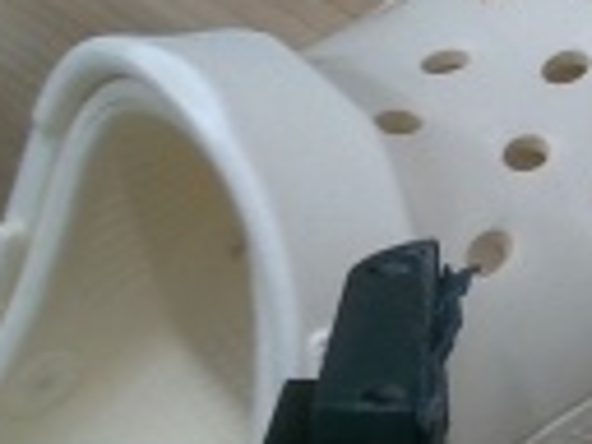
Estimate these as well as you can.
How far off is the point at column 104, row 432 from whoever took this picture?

204 mm

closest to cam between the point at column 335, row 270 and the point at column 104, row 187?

The point at column 335, row 270

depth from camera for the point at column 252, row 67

147 mm

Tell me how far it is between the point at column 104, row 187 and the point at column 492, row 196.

66 mm

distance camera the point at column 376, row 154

141 mm

